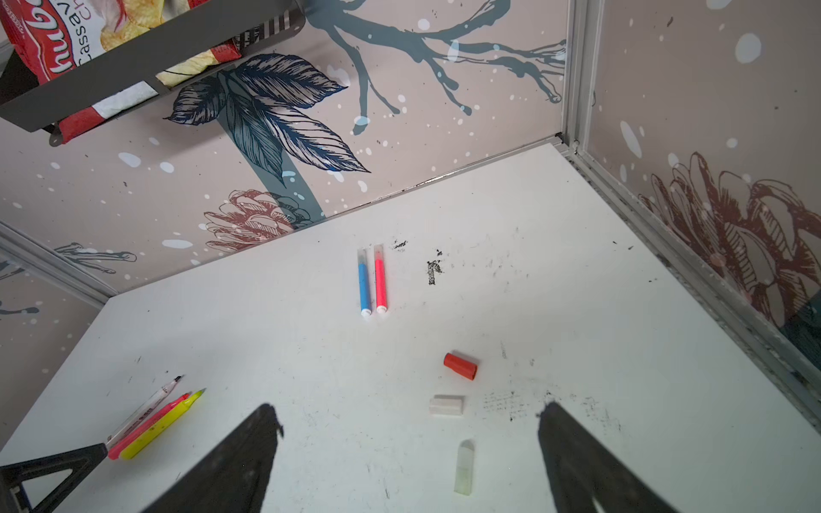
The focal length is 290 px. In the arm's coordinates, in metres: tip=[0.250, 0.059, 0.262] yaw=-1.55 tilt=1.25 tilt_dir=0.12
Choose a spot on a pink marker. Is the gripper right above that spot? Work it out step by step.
Pink marker: pixel (377, 248)
Where the gripper would land: (484, 502)
Gap right in the picture ≈ -0.129 m
Gap up in the picture ≈ 0.347 m
Picture right, in the arm's axes = (cos(yaw), sin(yaw)) = (cos(-1.55), sin(-1.55)) = (0.021, -1.000)
Picture up, in the arm's axes = (-sin(yaw), cos(yaw)) = (1.000, 0.021)
Move = gap right * picture right + gap up * picture up = -0.129 * (0.021, -1.000) + 0.347 * (1.000, 0.021) = (0.344, 0.136) m
Goal = tip + move = (0.250, 0.059) + (0.344, 0.136) = (0.594, 0.195) m
Distance to move = sqrt(0.344^2 + 0.136^2) = 0.370 m
Lined up (within 0.02 m)? 0.370 >= 0.02, so no
